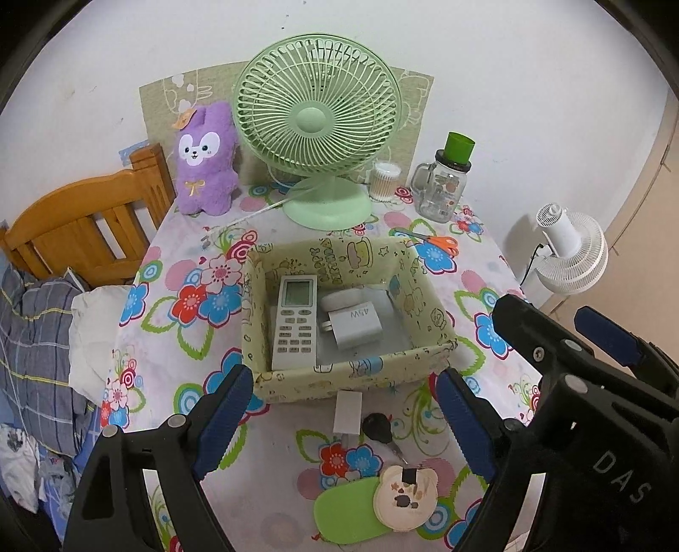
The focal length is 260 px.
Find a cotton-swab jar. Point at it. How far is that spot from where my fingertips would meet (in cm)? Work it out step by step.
Where the fingertips would meet: pixel (342, 365), depth ≈ 13.1 cm
Cotton-swab jar: pixel (384, 181), depth ≈ 48.4 cm
Forward = object depth - fingertip depth = 48.4 - 13.1 = 35.3 cm
Right of the fingertips ≈ 8.5 cm
Down from the fingertips ≈ -26.8 cm
Straight-line distance = sqrt(forward^2 + right^2 + down^2) = sqrt(35.3^2 + 8.5^2 + (-26.8)^2) = 45.1 cm
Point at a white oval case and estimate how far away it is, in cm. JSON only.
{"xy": [342, 300], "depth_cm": 31.3}
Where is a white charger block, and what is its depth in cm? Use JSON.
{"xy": [354, 325], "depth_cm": 30.2}
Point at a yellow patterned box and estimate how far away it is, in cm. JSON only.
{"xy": [352, 376], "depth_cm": 21.2}
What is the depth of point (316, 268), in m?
0.315
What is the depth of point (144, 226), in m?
0.537
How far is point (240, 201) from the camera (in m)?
0.484
